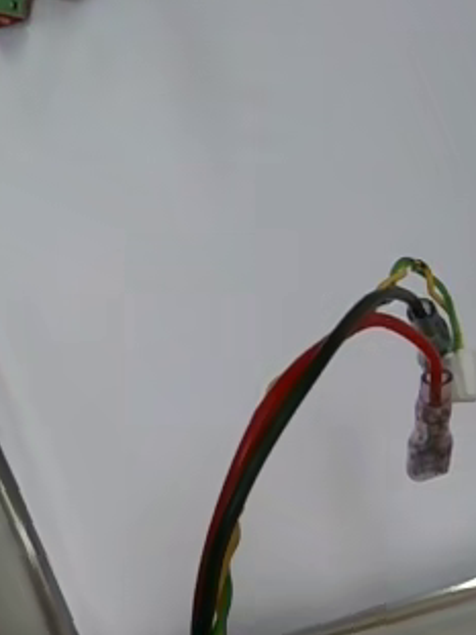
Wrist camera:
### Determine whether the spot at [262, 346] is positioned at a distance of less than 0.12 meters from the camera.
no

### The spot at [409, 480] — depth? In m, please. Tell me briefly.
Somewhere near 0.245 meters.

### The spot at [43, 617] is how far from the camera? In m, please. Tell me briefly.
Close to 0.252 meters.

